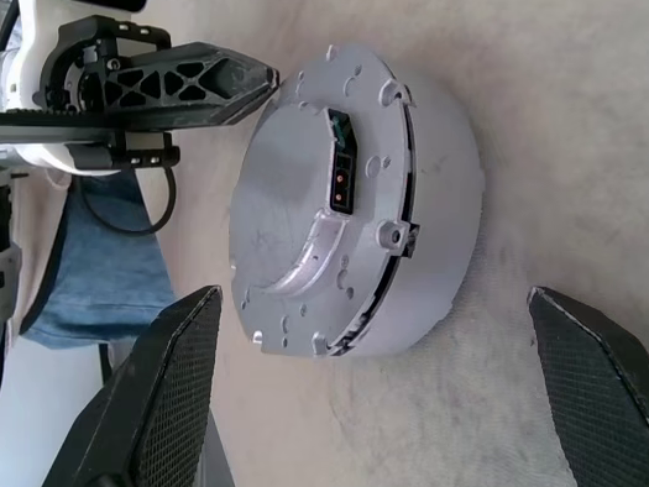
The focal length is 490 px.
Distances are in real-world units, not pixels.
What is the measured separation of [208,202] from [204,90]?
134mm

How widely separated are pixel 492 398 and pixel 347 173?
2.55 inches

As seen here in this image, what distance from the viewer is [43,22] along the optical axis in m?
0.180

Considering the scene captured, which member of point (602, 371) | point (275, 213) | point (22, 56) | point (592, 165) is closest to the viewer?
point (602, 371)

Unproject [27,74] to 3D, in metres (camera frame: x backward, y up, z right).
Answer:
(-0.181, 0.064, -0.112)

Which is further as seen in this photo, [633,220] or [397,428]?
[397,428]

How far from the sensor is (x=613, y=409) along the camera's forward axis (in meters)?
0.072

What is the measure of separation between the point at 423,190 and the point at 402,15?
0.084 metres

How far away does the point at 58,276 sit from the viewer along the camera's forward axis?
68.7 centimetres

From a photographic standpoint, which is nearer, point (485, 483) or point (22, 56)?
point (485, 483)

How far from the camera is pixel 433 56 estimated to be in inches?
5.77

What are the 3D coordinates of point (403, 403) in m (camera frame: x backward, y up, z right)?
(-0.145, -0.047, 0.023)

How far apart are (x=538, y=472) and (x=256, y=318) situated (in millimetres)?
81

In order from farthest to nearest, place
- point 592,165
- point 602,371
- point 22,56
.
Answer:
point 22,56, point 592,165, point 602,371

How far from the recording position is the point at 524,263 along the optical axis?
114 millimetres

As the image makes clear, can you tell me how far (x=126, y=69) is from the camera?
0.553 feet

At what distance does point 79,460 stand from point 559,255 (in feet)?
0.321

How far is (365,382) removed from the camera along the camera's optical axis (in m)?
0.161

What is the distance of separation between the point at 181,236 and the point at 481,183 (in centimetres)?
23.8

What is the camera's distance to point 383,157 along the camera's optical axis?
11.0 centimetres

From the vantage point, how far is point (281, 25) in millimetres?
230

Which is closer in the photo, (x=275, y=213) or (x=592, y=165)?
(x=592, y=165)

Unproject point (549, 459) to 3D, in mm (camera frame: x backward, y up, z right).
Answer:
(-106, -47, 49)
